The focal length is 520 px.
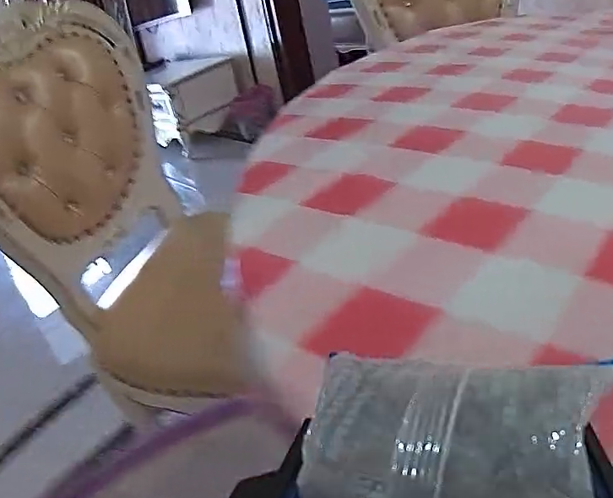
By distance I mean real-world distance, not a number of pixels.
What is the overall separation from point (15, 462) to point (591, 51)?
1.826m

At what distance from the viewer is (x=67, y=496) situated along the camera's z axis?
24.7cm

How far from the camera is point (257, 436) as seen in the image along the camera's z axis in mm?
277

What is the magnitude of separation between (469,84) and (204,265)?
571 mm

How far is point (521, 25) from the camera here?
87.9 cm

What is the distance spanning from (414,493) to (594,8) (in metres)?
1.672

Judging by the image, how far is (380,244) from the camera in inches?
13.25

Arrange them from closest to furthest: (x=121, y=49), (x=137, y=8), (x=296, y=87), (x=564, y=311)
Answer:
1. (x=564, y=311)
2. (x=121, y=49)
3. (x=296, y=87)
4. (x=137, y=8)

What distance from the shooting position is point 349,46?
3.277 meters

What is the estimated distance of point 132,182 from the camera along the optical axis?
109.0cm

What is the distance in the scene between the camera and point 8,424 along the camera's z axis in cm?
155.2

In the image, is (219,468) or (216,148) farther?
(216,148)

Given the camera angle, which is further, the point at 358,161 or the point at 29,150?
the point at 29,150

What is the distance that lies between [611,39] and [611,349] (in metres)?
0.738

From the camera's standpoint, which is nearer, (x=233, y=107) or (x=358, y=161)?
(x=358, y=161)

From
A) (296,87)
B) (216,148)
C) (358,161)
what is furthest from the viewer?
(216,148)

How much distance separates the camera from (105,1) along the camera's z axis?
4.303 metres

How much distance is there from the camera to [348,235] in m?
0.355

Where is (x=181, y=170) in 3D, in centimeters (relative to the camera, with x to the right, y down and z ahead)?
(-74.6, -46.3, 299.2)

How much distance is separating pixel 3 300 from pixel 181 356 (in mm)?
2085

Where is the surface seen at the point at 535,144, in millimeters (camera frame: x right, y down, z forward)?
(192, -94, 411)

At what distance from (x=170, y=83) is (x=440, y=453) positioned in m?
3.134

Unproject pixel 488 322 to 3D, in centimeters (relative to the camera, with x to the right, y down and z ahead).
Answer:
(9.1, 3.7, 25.0)
